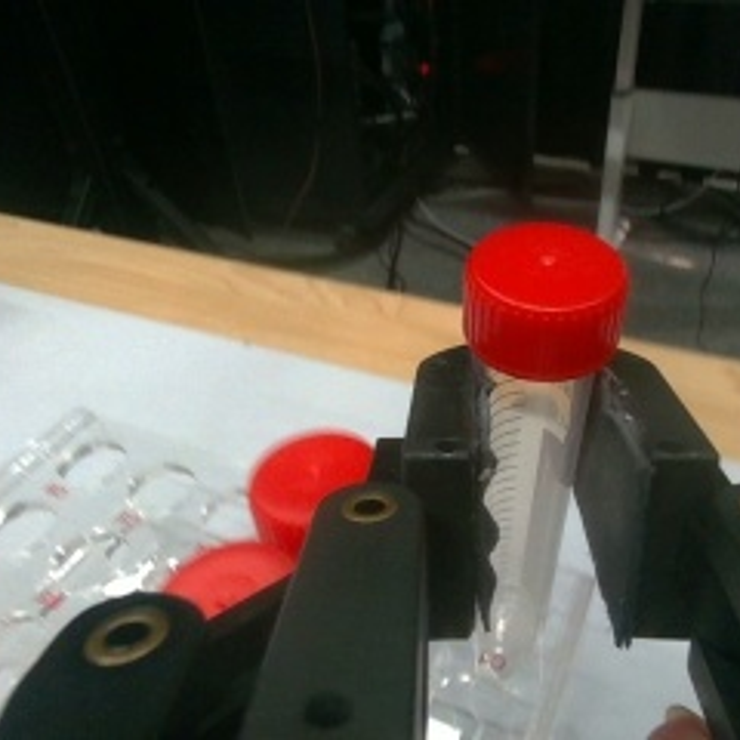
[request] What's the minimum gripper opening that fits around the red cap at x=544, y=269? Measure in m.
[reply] 0.017 m wide.
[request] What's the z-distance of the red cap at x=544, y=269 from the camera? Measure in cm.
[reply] About 7.4 cm.
